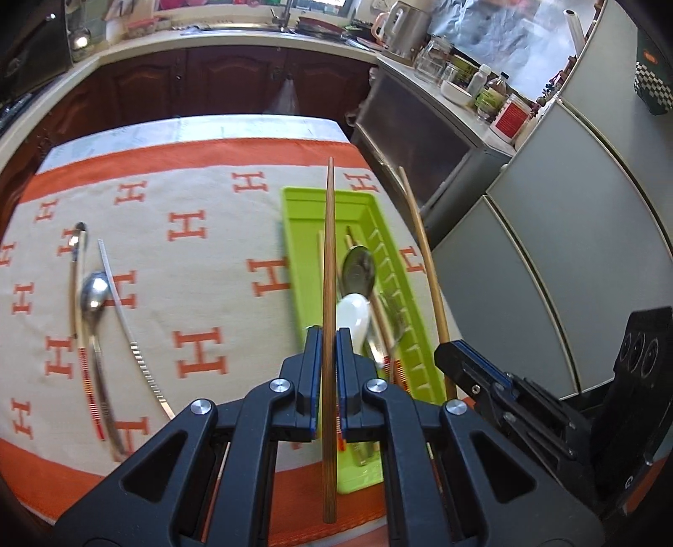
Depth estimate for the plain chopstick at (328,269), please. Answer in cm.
14.6
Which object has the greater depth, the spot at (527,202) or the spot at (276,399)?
spot at (527,202)
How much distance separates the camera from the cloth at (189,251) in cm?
24.9
